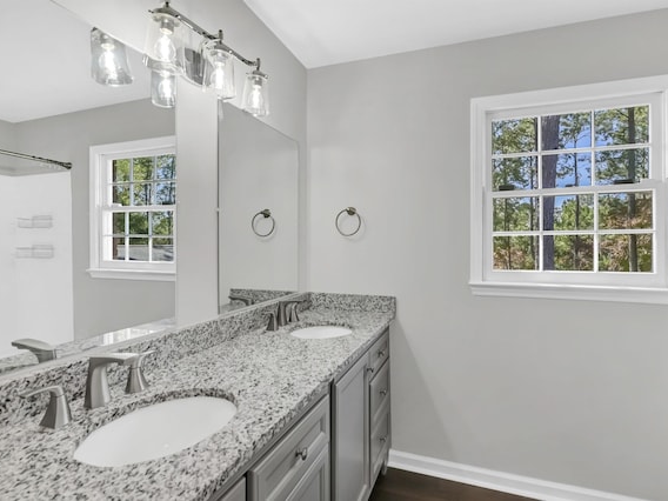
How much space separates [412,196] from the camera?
2.26 meters

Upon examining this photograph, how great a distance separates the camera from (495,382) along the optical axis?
2.14 m

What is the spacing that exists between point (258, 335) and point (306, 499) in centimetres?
83

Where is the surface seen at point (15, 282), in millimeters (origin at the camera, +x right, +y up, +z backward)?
(-824, -84, -970)

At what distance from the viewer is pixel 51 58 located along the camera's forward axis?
106 cm

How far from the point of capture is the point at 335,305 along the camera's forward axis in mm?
2455

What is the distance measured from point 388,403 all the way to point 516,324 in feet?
2.87

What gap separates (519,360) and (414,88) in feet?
5.49

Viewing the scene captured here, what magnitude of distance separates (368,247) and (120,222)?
57.1 inches

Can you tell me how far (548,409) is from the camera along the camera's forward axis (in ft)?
6.75

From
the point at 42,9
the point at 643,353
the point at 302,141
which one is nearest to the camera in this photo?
the point at 42,9

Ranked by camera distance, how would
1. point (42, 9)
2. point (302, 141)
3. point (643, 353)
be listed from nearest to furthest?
point (42, 9), point (643, 353), point (302, 141)

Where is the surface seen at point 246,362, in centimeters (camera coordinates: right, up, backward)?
(-33, -43, -144)

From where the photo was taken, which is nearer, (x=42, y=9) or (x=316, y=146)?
(x=42, y=9)

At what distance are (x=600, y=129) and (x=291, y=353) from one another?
1989 millimetres

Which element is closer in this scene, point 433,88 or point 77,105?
point 77,105

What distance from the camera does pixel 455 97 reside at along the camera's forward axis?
2177 mm

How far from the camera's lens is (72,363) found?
1081mm

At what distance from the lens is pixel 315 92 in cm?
248

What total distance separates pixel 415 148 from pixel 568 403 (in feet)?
5.36

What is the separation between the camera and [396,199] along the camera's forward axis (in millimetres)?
2297

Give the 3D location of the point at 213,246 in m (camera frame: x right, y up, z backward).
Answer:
(-0.54, 0.02, -1.69)

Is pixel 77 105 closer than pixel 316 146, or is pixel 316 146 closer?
pixel 77 105
